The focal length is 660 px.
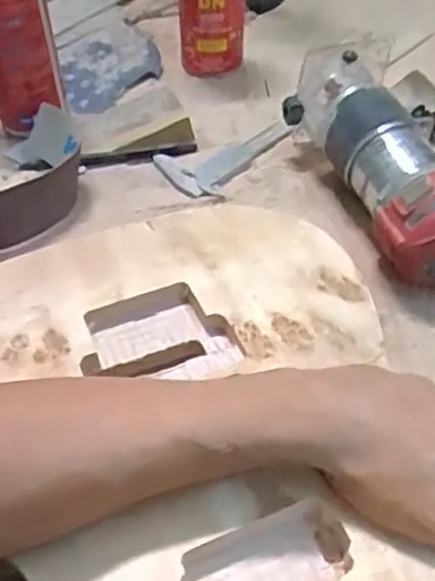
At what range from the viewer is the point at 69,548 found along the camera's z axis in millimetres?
319

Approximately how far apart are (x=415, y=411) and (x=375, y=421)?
2.5 cm

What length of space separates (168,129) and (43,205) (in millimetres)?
150

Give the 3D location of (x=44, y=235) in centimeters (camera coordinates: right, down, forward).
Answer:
(-14.1, -4.3, 54.2)

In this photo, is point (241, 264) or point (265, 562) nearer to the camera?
point (265, 562)

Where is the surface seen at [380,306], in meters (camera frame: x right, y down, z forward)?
(0.121, 0.013, 0.491)

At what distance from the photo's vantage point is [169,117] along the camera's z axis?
2.029 ft

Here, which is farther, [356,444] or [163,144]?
[163,144]

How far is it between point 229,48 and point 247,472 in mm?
486

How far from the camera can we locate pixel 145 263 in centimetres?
44.8

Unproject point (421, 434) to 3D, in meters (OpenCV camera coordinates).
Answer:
(0.100, 0.071, 0.317)

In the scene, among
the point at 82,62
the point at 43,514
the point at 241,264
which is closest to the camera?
the point at 43,514

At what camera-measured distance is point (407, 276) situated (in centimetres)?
48.9

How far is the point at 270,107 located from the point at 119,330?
0.33 meters

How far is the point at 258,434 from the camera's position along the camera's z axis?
0.30 meters

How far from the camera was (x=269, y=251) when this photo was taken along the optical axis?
1.536ft

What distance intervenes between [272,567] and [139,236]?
0.816 ft

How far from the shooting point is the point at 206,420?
306mm

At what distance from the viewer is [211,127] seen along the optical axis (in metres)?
0.64

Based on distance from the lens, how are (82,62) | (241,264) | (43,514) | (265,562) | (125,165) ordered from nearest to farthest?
(43,514)
(265,562)
(241,264)
(125,165)
(82,62)

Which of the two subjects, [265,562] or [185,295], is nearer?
[265,562]

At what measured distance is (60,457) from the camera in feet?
0.96

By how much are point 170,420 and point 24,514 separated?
77 mm
